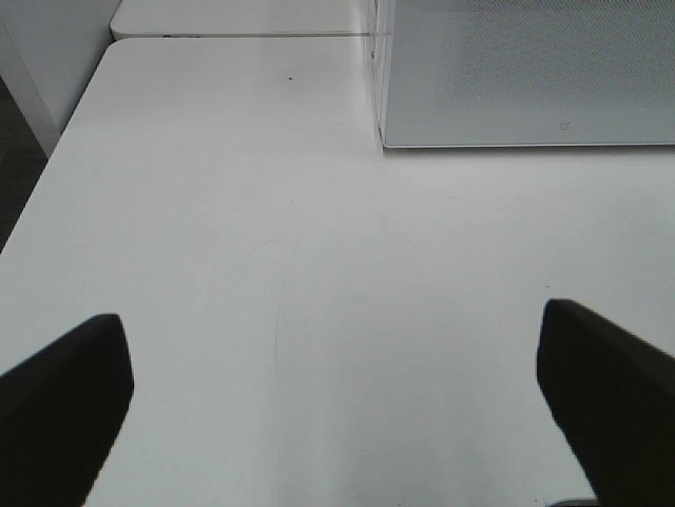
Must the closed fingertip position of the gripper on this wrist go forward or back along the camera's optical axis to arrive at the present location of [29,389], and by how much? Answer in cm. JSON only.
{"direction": "back", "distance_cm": 3.4}

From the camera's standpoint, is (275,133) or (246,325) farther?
(275,133)

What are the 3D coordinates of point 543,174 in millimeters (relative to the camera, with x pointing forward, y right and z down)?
(521, 207, -55)

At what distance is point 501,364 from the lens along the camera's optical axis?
0.391 meters

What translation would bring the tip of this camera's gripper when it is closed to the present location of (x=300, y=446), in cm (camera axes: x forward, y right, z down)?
(23.3, -2.4, 11.4)

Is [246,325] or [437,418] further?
[246,325]

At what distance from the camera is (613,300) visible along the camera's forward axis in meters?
0.426

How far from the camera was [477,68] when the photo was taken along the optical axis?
18.10 inches

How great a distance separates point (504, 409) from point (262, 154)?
335mm

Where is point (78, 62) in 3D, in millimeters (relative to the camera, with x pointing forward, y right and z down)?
(622, -304, -198)

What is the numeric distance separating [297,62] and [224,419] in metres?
0.453

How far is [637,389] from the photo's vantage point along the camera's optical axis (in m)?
0.088

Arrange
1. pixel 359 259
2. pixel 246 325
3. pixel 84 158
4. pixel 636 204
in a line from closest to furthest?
pixel 246 325 < pixel 359 259 < pixel 636 204 < pixel 84 158

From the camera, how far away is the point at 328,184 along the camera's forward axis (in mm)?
517

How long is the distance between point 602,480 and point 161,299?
384 millimetres

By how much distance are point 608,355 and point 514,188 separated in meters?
0.437

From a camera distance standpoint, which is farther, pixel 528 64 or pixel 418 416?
pixel 528 64

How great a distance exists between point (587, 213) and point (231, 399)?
356 mm

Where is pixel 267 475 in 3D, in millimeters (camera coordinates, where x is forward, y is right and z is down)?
(342, -44, 160)

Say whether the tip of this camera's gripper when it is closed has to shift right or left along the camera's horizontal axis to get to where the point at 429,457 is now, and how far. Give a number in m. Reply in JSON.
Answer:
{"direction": "right", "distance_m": 0.063}

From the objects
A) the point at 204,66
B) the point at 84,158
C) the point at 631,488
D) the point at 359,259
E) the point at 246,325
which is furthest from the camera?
the point at 204,66

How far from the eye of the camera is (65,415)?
0.096 meters

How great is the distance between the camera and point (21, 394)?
3.34 inches

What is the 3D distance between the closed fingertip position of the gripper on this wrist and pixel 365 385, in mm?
274

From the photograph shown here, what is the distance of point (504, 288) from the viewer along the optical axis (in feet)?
1.425

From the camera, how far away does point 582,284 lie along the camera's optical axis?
43.6 cm

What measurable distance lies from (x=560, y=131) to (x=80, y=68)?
546 millimetres
